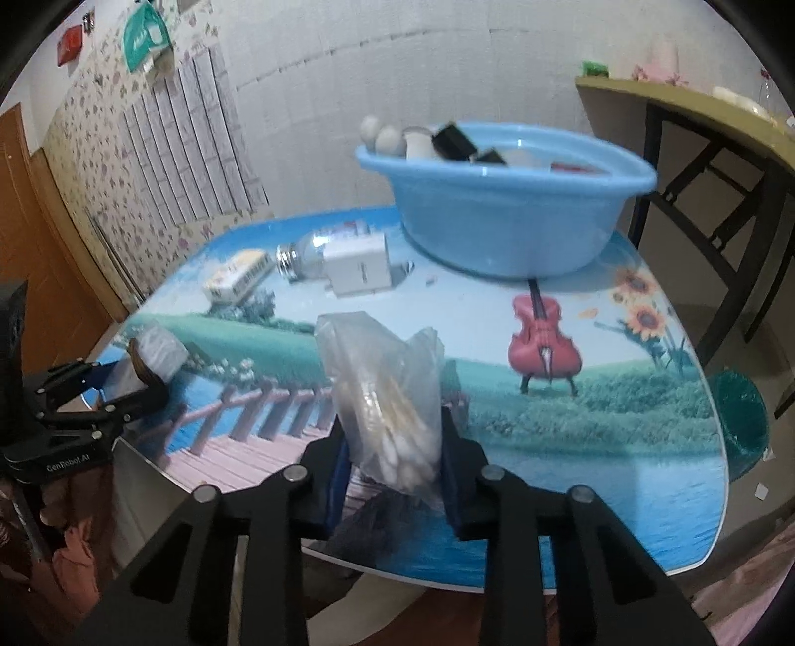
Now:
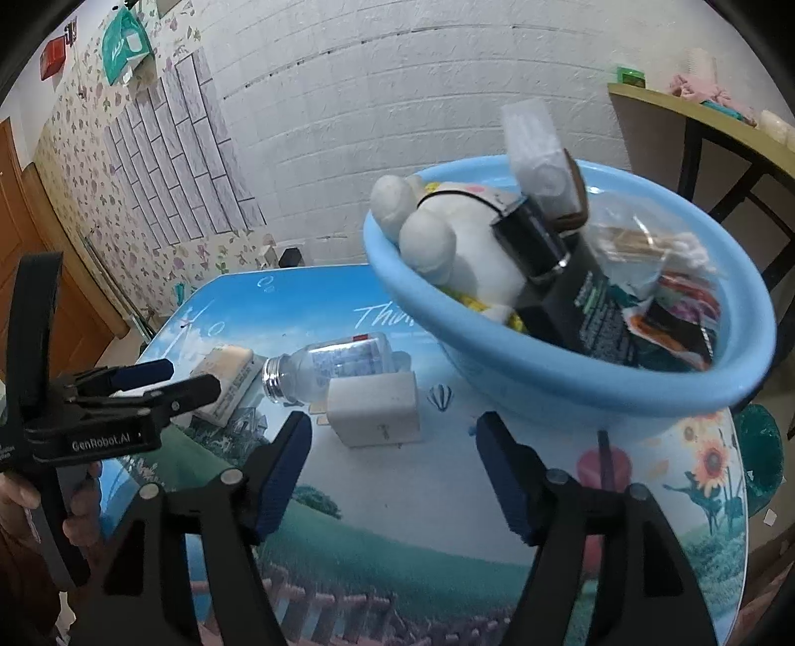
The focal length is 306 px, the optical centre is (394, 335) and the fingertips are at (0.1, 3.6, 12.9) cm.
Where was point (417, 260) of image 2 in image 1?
[384, 153]
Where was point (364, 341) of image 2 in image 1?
[352, 226]
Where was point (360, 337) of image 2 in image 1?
[349, 225]
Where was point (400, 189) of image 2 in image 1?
[376, 122]
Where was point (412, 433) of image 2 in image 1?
[383, 275]
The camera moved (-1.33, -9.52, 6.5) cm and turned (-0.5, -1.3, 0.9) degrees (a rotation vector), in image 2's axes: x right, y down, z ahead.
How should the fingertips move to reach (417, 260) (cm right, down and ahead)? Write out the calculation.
Match in image 1: (384, 153)
Lens distortion: too large to triangulate
Depth by eye ≈ 11.0 cm
Right of the camera = (x − centre x) × depth ÷ focal length = (417 − 394) × 11.0 ÷ 306 = 0.8 cm
Down from the camera = (y − centre y) × depth ÷ focal length = (260 − 335) × 11.0 ÷ 306 = -2.7 cm
From the fingertips = (right, down, depth) − fingertips = (0.8, -2.7, 11.0) − (0.1, 3.6, 12.9) = (0.7, -6.3, -1.9) cm
Between the fingers? no
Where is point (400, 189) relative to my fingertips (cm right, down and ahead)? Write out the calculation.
Match in image 1: (376, 122)
Lens distortion: too large to triangulate
Depth by eye ≈ 11.6 cm
Right of the camera ≈ 0.2 cm
Down from the camera ≈ -6.0 cm
From the fingertips = (right, down, depth) − fingertips = (0.2, -6.0, 11.6) − (0.1, 3.6, 12.9) = (0.1, -9.6, -1.3) cm
Between the fingers? no
